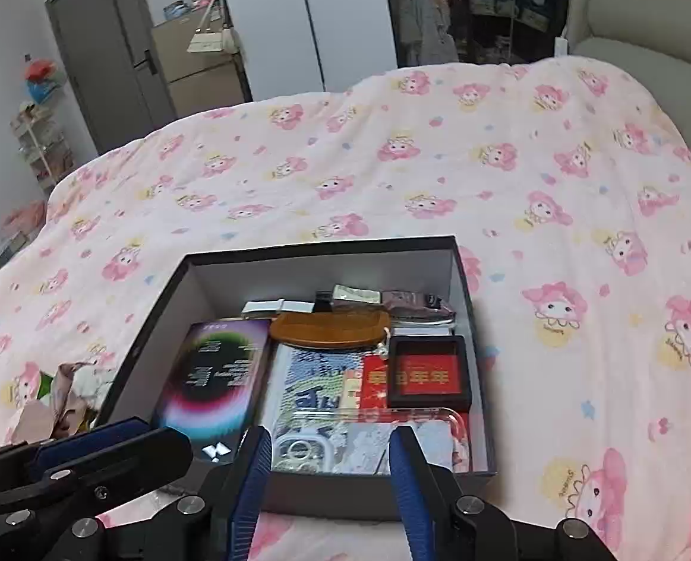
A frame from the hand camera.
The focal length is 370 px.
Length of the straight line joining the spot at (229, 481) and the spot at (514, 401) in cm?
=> ~28.7 cm
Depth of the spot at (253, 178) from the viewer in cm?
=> Estimated at 79.0 cm.
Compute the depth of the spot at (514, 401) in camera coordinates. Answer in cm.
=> That's 29.4 cm.
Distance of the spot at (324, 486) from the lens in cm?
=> Close to 20.0 cm.
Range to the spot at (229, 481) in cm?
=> 8.1 cm, roughly.
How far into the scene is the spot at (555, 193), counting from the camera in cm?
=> It's roughly 51.6 cm from the lens.
